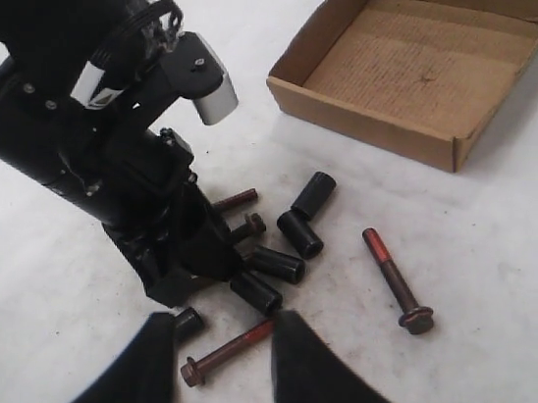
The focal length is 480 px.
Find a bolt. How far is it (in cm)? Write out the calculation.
Position in the image: (194, 372)
Edge pixels: (184, 379), (261, 322)
Size in pixels = sqrt((261 - 184)^2 + (379 - 322)^2) = 96 px
Physical size: about 6.1 cm
Distance from the camera = focal length * physical size / size in pixels = 480 * 6.1 / 96 = 30.5 cm
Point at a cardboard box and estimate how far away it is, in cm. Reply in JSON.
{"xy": [410, 77], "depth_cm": 37.8}
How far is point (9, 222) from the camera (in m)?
0.468
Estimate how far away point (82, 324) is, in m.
0.379
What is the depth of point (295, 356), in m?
0.093
